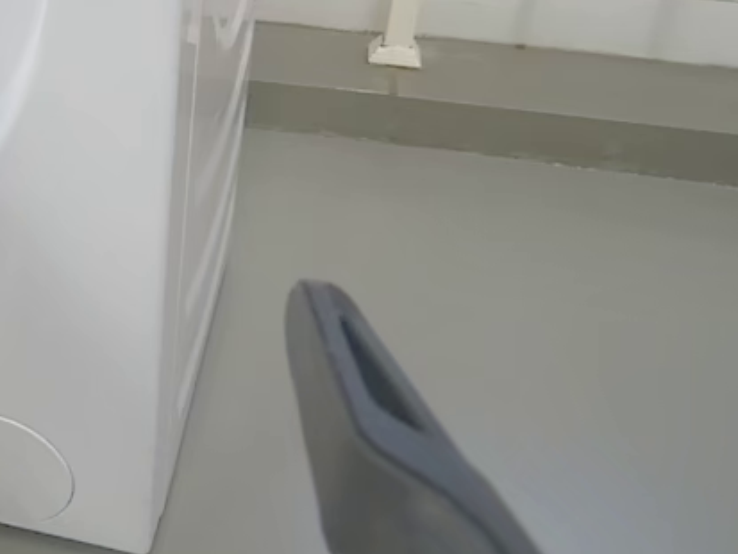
(1) Camera distance of point (515, 438)?
Solution: about 82.2 cm
(2) Is point (147, 2) further back in the scene than point (290, 33)? (Y/N)
Solution: N
(3) i need the depth for point (252, 542)
Solution: about 66.7 cm
(4) What's the depth of point (4, 41) in this frame?
Solution: about 40.1 cm
